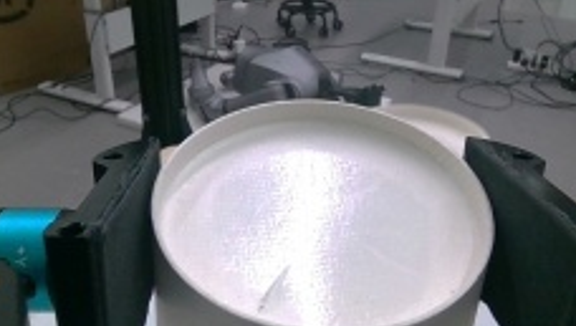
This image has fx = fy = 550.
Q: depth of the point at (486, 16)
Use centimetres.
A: 346.3 cm.
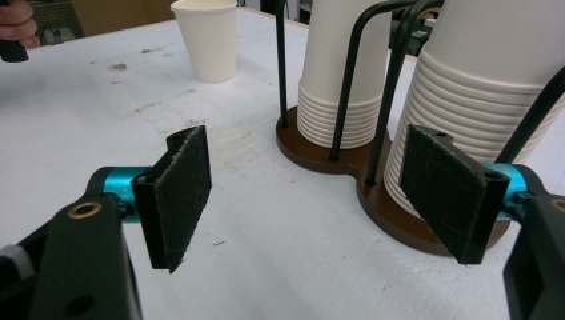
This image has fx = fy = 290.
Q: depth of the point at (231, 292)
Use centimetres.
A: 16.9 cm.
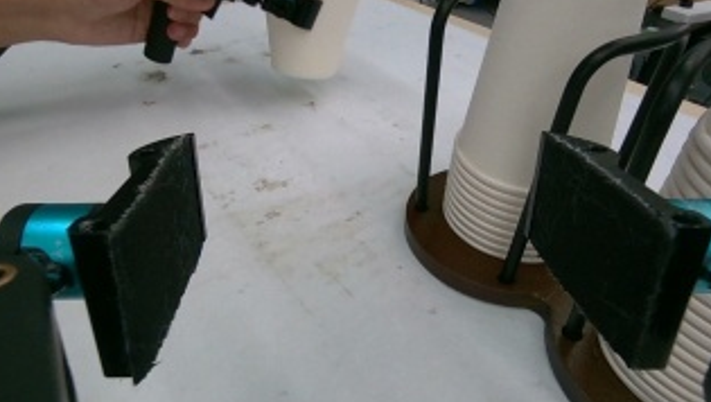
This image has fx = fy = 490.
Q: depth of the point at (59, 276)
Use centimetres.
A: 7.6 cm.
